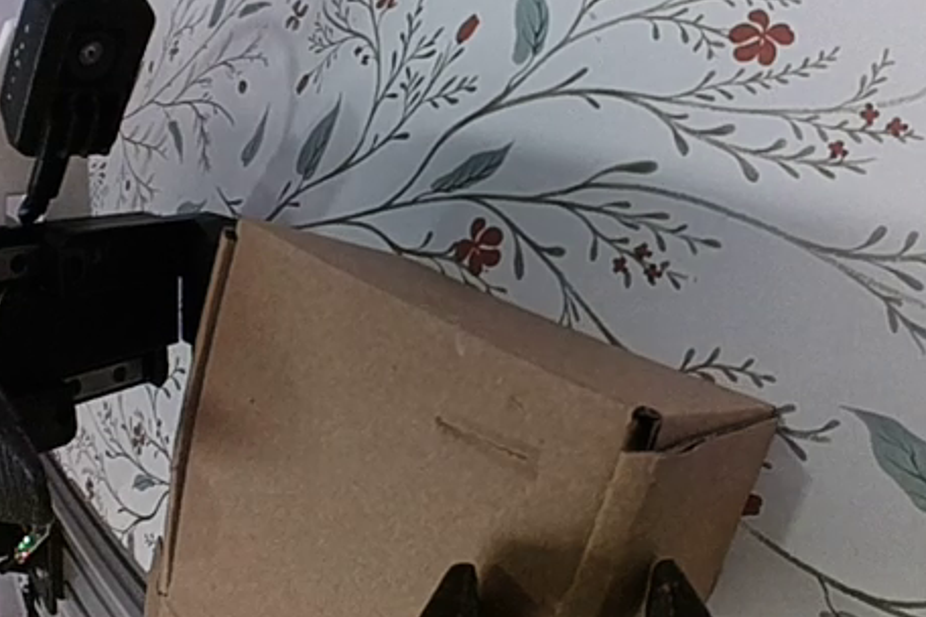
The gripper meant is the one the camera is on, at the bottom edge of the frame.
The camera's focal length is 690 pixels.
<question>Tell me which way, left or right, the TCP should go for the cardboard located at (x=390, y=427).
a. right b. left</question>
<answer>b. left</answer>
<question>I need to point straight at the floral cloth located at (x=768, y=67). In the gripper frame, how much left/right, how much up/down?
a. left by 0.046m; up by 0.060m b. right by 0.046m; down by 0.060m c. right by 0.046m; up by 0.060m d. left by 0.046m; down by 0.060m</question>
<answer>c. right by 0.046m; up by 0.060m</answer>
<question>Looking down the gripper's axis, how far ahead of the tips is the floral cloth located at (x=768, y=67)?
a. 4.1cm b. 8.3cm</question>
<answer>b. 8.3cm</answer>
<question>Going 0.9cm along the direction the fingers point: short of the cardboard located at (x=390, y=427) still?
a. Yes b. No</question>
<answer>a. Yes</answer>
